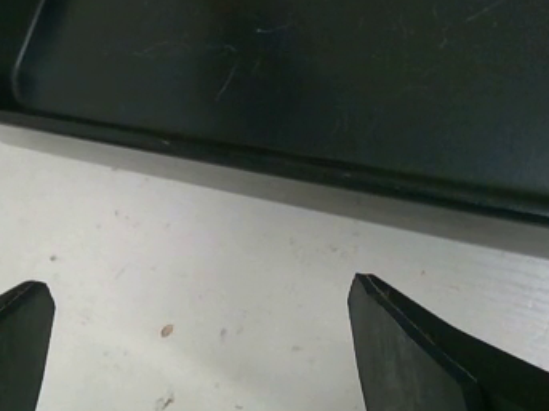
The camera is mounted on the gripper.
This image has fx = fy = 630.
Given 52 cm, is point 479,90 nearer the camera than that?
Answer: yes
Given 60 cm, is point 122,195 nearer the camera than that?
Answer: yes
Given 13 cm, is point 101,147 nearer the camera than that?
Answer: no
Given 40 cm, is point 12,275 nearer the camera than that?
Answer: yes
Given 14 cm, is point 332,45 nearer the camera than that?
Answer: no
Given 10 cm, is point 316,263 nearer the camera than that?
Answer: no
